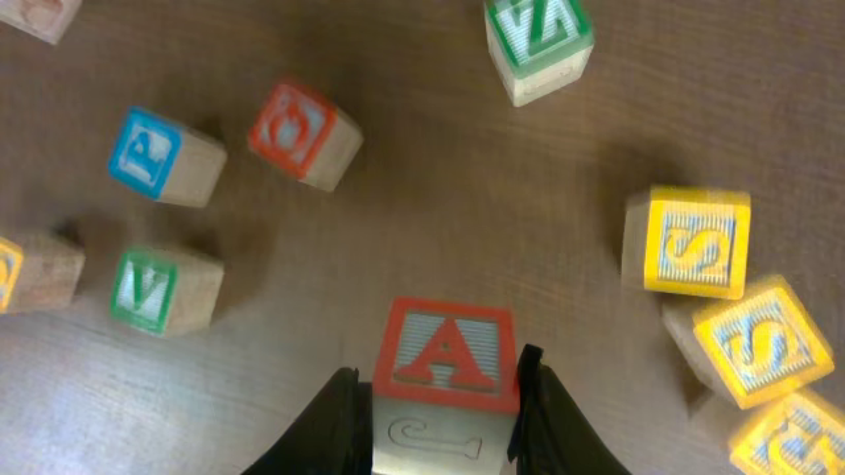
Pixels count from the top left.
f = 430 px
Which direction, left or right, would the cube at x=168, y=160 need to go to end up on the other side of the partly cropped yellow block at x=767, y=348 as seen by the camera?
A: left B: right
B
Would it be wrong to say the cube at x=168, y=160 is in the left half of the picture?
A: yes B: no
B
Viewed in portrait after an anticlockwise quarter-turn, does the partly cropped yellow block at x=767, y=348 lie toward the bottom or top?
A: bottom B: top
B
